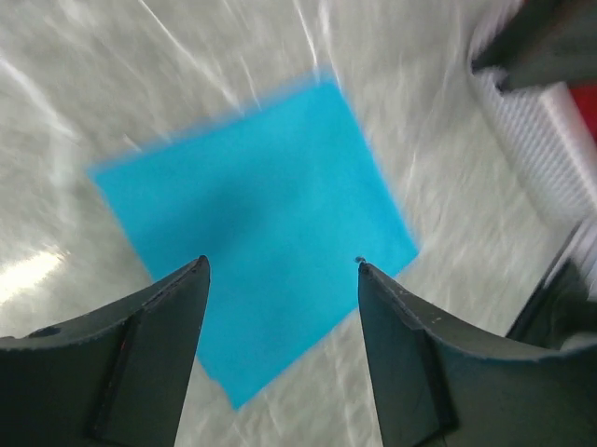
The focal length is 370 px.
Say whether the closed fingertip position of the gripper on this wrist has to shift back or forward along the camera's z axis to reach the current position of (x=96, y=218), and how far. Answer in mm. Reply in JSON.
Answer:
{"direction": "forward", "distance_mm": 106}

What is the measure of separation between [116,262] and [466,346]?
24.9cm

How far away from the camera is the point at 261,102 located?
1.063 feet

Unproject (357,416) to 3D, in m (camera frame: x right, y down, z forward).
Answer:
(0.057, 0.181, 0.343)

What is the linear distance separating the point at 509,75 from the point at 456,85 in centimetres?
24.6

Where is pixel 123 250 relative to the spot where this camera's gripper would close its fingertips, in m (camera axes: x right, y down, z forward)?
(-0.119, 0.000, 0.112)

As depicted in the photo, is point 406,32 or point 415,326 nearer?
point 415,326

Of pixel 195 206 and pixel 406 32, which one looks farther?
pixel 406 32

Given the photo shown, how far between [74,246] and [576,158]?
0.531m

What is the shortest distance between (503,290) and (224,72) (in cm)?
41.8

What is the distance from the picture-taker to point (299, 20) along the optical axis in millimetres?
351

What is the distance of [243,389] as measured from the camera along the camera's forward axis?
0.293 metres

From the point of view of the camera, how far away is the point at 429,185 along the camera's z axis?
0.415m

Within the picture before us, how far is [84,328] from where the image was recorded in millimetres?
78

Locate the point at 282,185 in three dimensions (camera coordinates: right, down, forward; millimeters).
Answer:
(-13, -35, 321)

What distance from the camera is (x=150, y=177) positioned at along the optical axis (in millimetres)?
274

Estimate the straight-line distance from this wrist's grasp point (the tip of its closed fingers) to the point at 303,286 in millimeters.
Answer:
180

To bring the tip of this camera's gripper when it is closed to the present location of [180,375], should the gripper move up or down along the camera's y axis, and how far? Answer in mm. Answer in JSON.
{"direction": "down", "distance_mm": 30}

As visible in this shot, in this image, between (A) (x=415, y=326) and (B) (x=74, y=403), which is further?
(A) (x=415, y=326)

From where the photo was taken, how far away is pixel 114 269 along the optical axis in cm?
25.7

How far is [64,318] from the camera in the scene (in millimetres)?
241

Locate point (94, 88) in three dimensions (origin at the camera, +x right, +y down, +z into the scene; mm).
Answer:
(-146, -99, 261)

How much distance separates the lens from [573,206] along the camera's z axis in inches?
19.00

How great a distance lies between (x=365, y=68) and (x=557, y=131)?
0.246m

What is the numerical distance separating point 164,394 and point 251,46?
30.5cm

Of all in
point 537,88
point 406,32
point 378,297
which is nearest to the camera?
point 378,297

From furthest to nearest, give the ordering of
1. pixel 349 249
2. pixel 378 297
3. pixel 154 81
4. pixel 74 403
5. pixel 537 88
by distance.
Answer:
pixel 349 249 > pixel 154 81 > pixel 537 88 > pixel 378 297 > pixel 74 403
